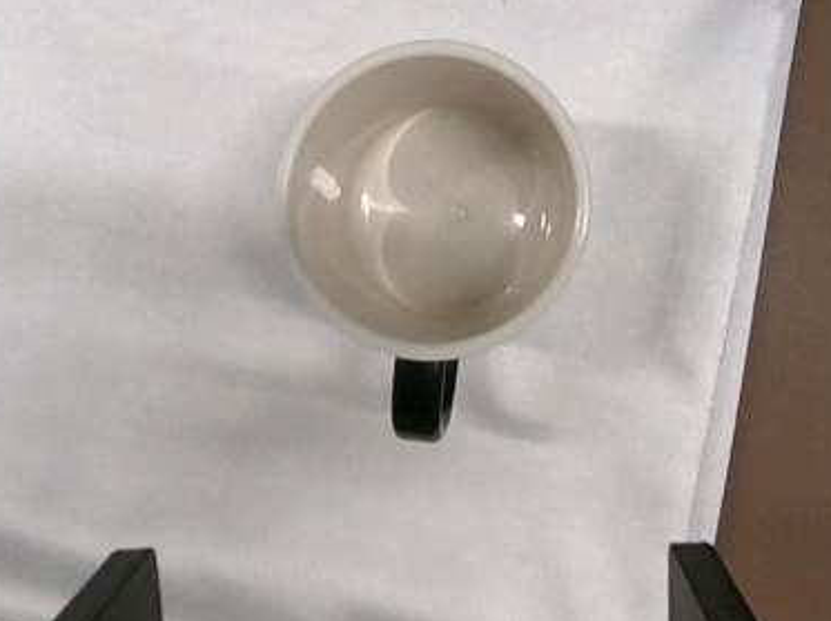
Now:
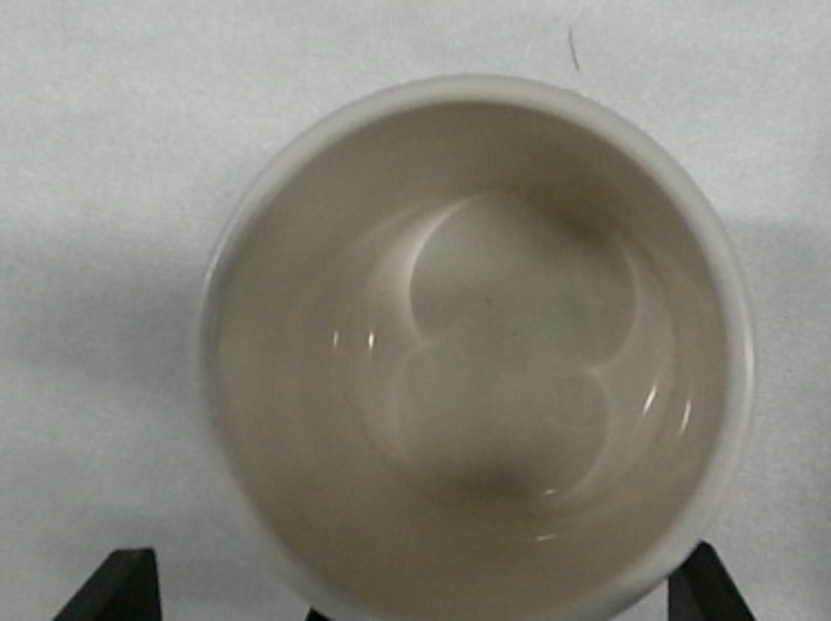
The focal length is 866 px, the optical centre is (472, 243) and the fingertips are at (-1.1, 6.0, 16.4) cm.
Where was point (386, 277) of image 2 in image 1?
[371, 166]
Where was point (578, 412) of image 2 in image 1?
[498, 248]
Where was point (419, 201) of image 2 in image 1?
[393, 114]
